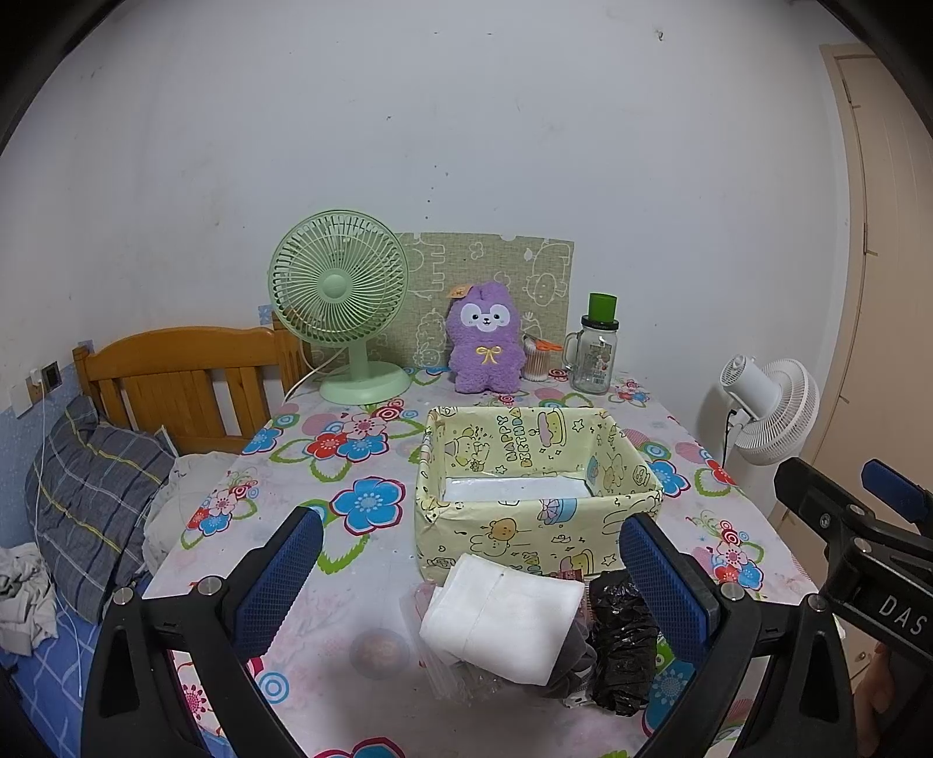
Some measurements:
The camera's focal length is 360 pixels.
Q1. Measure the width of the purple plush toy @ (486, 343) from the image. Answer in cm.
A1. Approximately 13.3 cm.

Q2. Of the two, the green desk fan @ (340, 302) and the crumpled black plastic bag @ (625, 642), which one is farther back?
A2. The green desk fan is the farther one.

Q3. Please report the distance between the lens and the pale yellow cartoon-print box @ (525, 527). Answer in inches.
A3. That's 9.7 in.

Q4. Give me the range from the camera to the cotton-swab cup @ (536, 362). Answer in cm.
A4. It's roughly 69.2 cm from the lens.

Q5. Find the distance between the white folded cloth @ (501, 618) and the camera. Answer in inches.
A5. Looks like 7.5 in.

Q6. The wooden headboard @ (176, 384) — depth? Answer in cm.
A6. Somewhere near 70.4 cm.

